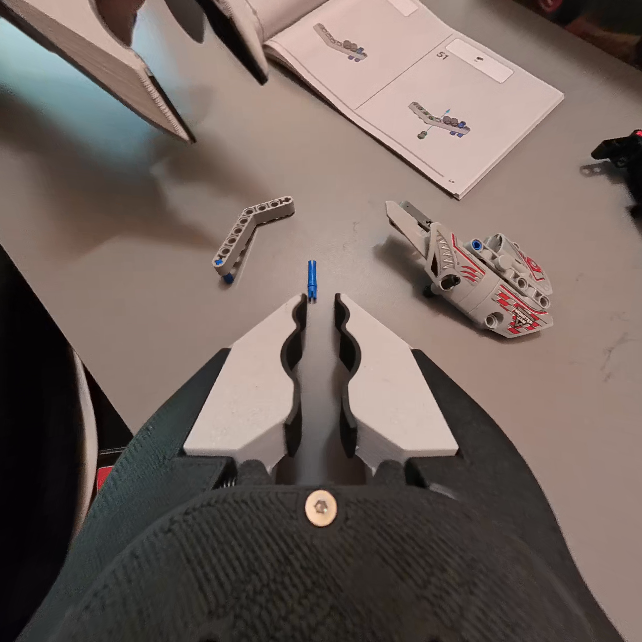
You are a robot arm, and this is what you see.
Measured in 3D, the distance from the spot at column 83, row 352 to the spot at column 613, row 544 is 27.8 cm.
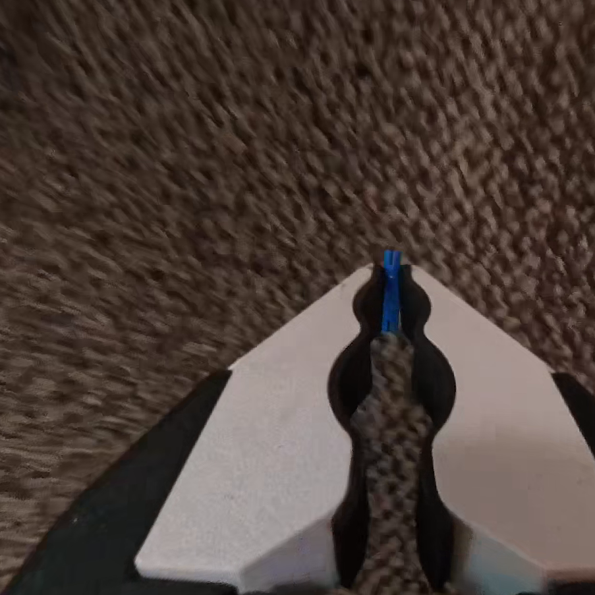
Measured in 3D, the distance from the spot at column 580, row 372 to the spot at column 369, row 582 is 11.6 cm.
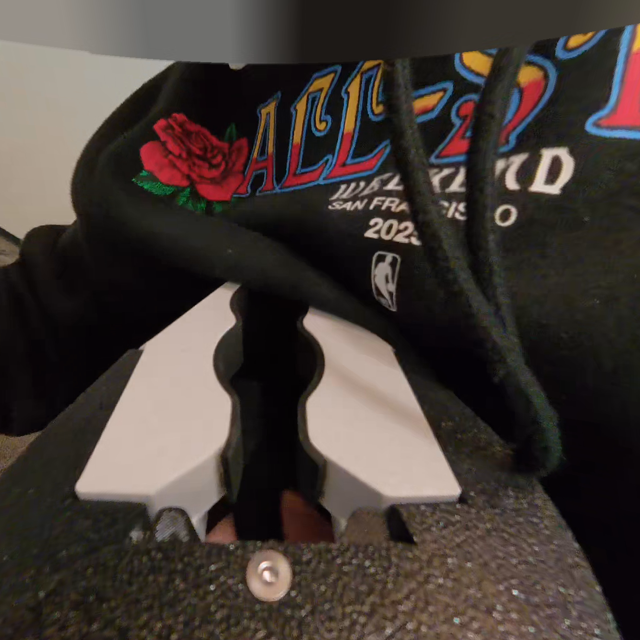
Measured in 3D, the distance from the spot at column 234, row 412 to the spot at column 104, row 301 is 20.5 cm.
